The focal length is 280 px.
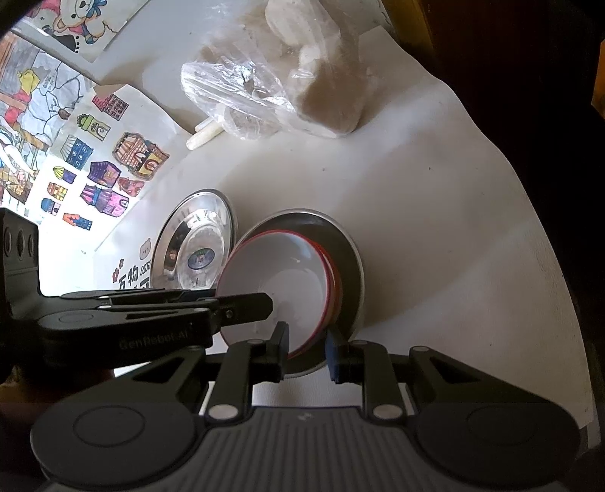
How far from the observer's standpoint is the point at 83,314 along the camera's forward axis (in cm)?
10.5

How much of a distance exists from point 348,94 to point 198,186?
25.3 cm

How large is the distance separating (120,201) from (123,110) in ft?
0.70

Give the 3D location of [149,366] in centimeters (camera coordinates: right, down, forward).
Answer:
(-4.8, 3.2, 7.2)

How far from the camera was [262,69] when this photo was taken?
21.4 centimetres

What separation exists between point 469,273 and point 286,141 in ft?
0.81

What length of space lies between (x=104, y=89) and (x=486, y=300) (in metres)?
0.51

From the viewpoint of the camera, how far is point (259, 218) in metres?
0.30

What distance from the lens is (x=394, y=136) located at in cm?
24.1

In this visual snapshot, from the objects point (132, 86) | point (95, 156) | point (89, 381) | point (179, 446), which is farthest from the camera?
point (95, 156)

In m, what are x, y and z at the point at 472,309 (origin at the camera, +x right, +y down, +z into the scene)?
(0.117, 0.034, 0.174)

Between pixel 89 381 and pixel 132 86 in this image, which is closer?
pixel 89 381

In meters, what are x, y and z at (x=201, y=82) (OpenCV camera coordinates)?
(-0.117, -0.197, 0.248)

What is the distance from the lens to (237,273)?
0.18m

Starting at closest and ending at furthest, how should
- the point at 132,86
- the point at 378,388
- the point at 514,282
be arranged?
the point at 378,388, the point at 514,282, the point at 132,86

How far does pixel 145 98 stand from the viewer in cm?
31.7

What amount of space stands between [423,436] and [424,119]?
0.27m

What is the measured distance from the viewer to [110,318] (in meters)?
0.10

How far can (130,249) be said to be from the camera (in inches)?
17.81

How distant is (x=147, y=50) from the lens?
0.822ft

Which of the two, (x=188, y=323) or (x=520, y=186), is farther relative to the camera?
(x=520, y=186)

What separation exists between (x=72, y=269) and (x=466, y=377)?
89.1 cm

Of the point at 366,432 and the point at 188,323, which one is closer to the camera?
the point at 366,432
